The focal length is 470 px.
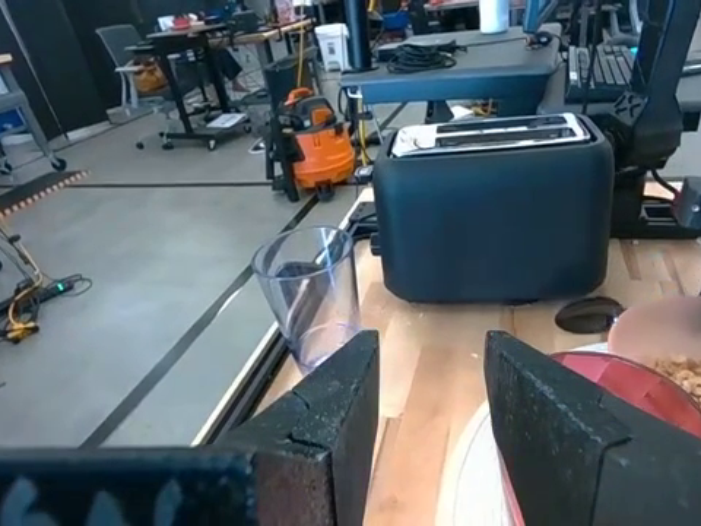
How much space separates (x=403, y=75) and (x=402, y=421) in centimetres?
78.0

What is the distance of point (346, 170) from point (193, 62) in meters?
2.233

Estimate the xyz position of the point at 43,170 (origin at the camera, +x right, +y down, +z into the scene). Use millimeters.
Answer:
(-2542, -770, 4126)

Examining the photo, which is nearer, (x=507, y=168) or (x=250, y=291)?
(x=507, y=168)

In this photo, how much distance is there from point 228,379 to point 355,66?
1180mm

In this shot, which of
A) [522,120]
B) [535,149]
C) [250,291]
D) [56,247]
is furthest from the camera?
[56,247]

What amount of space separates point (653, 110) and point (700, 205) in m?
0.205

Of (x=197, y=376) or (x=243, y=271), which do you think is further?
(x=243, y=271)

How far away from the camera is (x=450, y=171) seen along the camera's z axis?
45.0cm

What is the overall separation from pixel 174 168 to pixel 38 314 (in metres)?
1.864

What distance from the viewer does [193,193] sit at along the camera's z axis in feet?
11.224

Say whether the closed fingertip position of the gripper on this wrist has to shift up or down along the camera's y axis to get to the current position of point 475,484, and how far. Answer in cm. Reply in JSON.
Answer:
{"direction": "down", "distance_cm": 14.6}

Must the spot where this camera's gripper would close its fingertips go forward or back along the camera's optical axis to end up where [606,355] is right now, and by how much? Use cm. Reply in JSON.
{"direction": "forward", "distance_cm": 11.7}

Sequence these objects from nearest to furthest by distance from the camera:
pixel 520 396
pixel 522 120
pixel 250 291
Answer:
pixel 520 396 → pixel 522 120 → pixel 250 291

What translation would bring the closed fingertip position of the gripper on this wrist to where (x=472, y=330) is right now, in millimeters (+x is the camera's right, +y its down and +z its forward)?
(111, 52, 385)

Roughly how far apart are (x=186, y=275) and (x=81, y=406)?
843mm

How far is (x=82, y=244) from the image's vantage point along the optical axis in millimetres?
2973

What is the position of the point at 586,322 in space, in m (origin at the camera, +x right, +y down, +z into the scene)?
(0.244, 0.061, 0.470)

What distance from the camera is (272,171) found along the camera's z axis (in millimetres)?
2986

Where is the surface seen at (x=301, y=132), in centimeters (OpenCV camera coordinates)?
(-27.3, -74.5, 273.5)

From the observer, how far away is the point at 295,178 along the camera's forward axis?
2.915 m

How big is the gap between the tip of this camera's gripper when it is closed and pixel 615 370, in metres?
0.159

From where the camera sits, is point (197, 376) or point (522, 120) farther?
point (197, 376)

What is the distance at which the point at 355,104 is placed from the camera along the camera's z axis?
3.727 feet

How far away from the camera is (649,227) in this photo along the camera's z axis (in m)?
0.573

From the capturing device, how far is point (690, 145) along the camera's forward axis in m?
2.717

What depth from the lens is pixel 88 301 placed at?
2.385 meters
